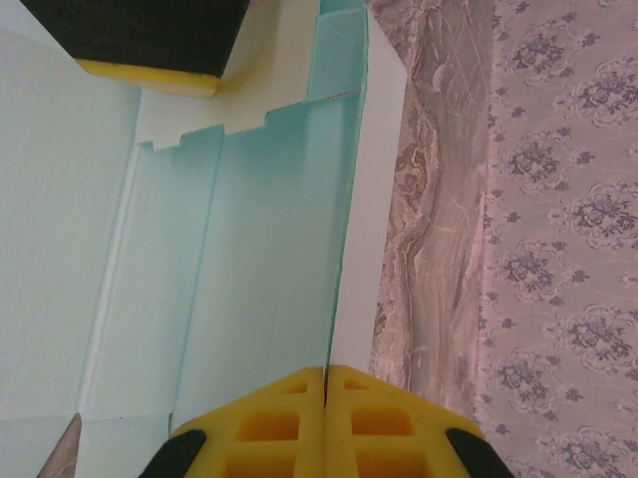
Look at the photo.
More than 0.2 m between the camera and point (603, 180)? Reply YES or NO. YES
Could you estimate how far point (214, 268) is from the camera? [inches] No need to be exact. About 7 in
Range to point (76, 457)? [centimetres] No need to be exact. About 16 cm
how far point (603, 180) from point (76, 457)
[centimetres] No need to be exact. About 45 cm
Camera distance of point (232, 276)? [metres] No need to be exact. About 0.17 m
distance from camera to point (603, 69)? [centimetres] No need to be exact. About 37 cm
